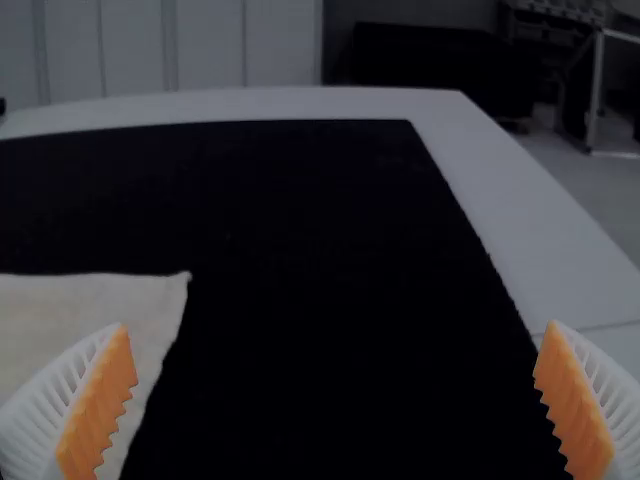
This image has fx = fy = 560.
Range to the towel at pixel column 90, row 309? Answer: 16.8 in
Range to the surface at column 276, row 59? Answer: 132.1 in
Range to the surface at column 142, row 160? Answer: 28.0 in
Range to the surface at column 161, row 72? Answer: 131.1 in
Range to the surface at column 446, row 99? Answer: 41.2 in
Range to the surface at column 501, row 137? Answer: 33.7 in
